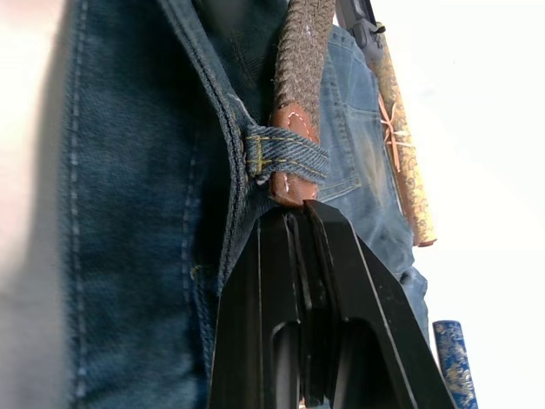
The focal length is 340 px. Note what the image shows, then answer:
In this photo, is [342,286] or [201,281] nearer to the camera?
[342,286]

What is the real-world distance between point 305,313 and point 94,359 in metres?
0.053

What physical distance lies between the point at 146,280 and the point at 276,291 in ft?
0.146

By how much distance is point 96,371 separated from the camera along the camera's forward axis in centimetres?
7.8

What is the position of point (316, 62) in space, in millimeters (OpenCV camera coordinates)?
(17, -54, 129)

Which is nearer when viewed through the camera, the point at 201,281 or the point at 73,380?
the point at 73,380

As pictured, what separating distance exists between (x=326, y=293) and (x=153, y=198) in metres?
0.056

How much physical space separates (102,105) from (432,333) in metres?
0.625

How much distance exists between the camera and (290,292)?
2.42 inches

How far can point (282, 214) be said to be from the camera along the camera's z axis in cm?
8.7

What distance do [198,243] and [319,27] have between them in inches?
3.96

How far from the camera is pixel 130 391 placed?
81 mm

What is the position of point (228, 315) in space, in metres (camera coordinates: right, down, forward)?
(-0.008, 0.019, 0.060)

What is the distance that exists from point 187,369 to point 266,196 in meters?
0.052

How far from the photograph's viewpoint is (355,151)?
309 millimetres

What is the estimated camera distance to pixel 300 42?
0.122m

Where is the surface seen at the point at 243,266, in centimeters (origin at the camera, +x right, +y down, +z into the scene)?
(-0.6, 1.2, 6.9)

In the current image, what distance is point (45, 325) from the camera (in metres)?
0.074

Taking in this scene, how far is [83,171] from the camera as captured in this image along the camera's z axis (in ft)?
0.278

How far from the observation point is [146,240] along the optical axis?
0.301ft
